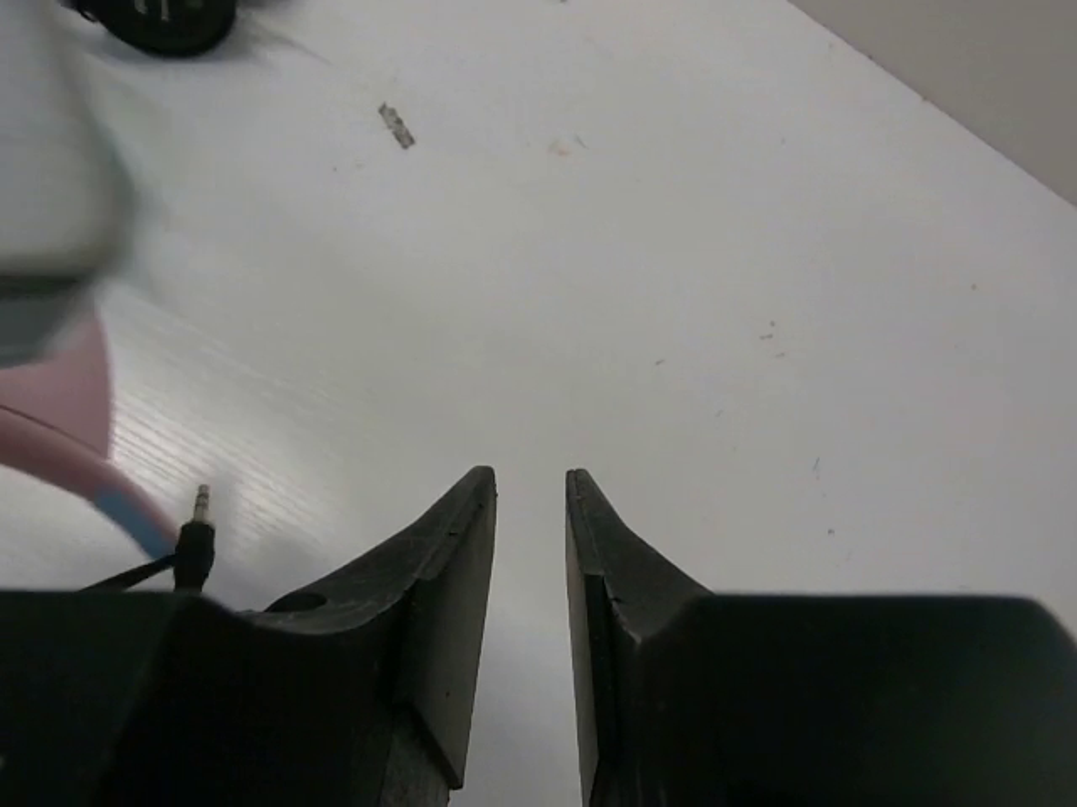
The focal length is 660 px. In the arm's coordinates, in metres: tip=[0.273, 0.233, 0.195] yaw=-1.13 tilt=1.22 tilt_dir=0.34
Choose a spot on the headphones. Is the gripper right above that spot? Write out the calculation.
Headphones: at (174, 29)
Where the gripper would land: (439, 561)
Offset right in the picture ~ -0.155 m
Offset up in the picture ~ 0.257 m
Picture right, in the arm's axes = (cos(yaw), sin(yaw)) = (cos(-1.13), sin(-1.13)) = (0.427, -0.904)
Picture up, in the arm's axes = (-sin(yaw), cos(yaw)) = (0.904, 0.427)
Move = offset right * picture right + offset up * picture up = -0.155 * (0.427, -0.904) + 0.257 * (0.904, 0.427) = (0.166, 0.250) m
Target = tip + move = (0.273, 0.233) + (0.166, 0.250) = (0.439, 0.483) m
Length of the move = sqrt(0.166**2 + 0.250**2) = 0.300 m
Lined up (within 0.02 m)? 0.300 >= 0.02, so no
